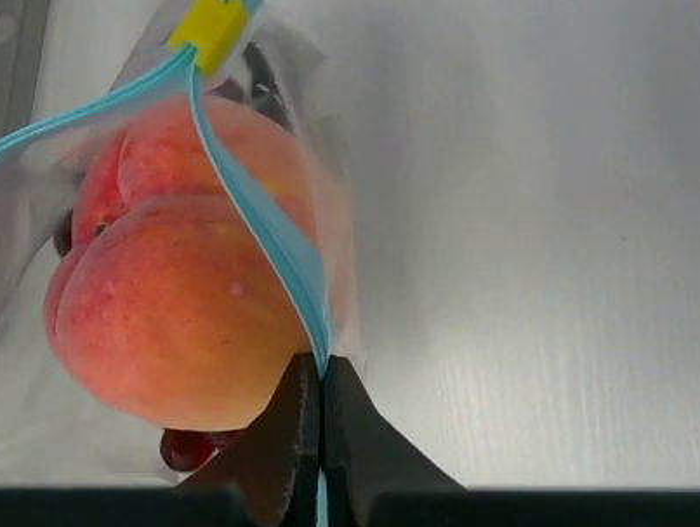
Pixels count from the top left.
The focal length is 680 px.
[request] What's the distance from my viewpoint to pixel column 242, row 336?
[reply] The image puts pixel column 242, row 336 at a depth of 14.9 centimetres.
[request] From this vantage point, how far off is pixel column 506, row 100?
[reply] The depth of pixel column 506, row 100 is 29.3 centimetres.
[request] If I'm looking through this camera, how far away is pixel column 572, row 105?
[reply] In this image, the depth of pixel column 572, row 105 is roughly 28.1 centimetres.
[request] Estimate depth: pixel column 247, row 301.
[reply] From the lens, pixel column 247, row 301 is about 14.9 centimetres away.
[request] How much is the distance from pixel column 572, row 105 to pixel column 158, row 345?
[reply] The distance of pixel column 572, row 105 from pixel column 158, row 345 is about 20.4 centimetres.
[request] So how far is pixel column 301, row 312 from pixel column 506, row 100?
[reply] Pixel column 301, row 312 and pixel column 506, row 100 are 18.7 centimetres apart.
[request] From this vantage point, how far off is pixel column 301, row 312?
[reply] Along the camera's viewing axis, pixel column 301, row 312 is 14.2 centimetres out.
